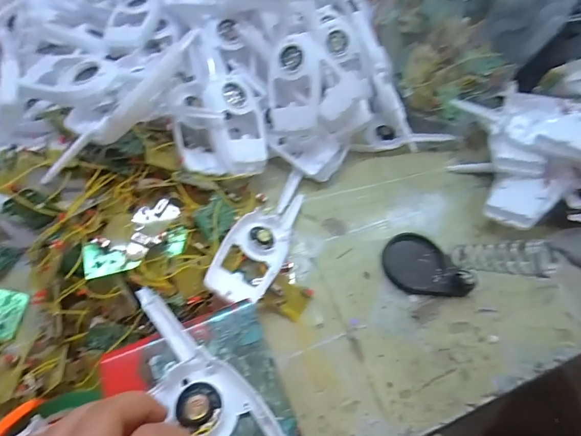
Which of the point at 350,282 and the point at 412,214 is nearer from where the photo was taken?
the point at 350,282

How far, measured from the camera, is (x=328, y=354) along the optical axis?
33.5cm

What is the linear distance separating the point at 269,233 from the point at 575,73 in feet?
1.449

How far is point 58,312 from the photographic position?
0.302m

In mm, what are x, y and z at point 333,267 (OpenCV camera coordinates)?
(46, 53, 386)

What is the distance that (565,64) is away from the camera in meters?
0.477

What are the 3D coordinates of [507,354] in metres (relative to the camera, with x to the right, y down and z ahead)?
(0.213, 0.134, 0.352)

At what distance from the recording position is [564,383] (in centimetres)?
93.4

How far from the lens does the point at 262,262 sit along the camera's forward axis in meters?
0.367

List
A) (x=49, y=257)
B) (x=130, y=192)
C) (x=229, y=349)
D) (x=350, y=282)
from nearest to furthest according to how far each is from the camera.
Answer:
1. (x=229, y=349)
2. (x=49, y=257)
3. (x=130, y=192)
4. (x=350, y=282)

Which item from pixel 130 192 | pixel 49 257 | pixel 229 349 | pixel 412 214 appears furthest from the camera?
pixel 412 214

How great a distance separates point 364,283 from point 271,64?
0.868 feet

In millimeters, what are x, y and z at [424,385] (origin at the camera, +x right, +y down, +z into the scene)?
(122, 153, 328)

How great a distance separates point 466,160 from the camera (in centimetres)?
48.7

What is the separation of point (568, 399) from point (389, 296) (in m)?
0.897

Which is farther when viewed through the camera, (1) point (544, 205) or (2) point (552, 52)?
(2) point (552, 52)

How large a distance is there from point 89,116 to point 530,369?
48.9 cm

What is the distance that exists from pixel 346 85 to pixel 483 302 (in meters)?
0.280

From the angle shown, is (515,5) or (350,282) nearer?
(350,282)

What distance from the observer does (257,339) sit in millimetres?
250

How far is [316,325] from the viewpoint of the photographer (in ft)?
1.148

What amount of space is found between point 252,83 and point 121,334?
30.5 centimetres

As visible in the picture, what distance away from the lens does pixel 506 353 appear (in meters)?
0.353
